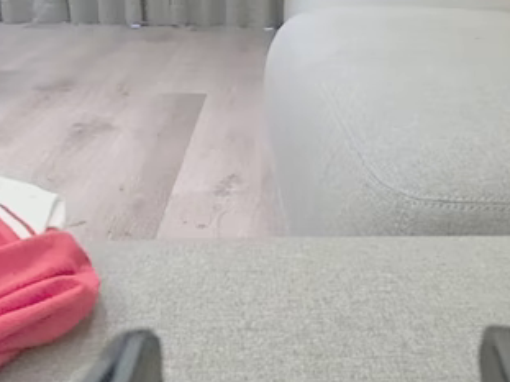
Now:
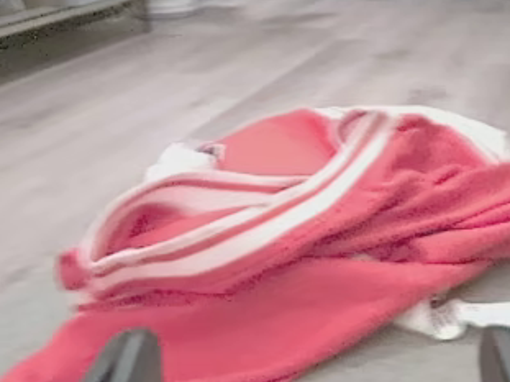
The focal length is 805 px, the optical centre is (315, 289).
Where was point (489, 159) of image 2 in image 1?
[19, 233]
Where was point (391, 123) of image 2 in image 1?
out of view
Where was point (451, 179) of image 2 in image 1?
out of view
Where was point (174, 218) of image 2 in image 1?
out of view
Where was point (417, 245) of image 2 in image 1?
out of view
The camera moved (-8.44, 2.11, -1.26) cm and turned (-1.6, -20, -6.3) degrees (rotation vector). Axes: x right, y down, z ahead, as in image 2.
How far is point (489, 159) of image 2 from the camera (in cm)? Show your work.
Same point in image 1: (19, 233)
Lens distortion: small
With the camera's turn undone = (19, 233) rotated by (1.6, 20, 6.3) degrees = (320, 199)
Disparity in x = 320 - 489 = -169 px
Pixels from centre = 320 - 315 = 5 px
Depth = (focal length * move right - pixels from centre * move ahead) / disparity = (805 * (-8.44) - 5 * (-1.26)) / (-169) = (-6794.2 - (-6.3)) / (-169) = -6787.9 / (-169) = 40.2 cm
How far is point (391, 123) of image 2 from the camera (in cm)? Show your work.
Same point in image 1: out of view, so can't triangulate
Depth by eye ~ 36.3 cm
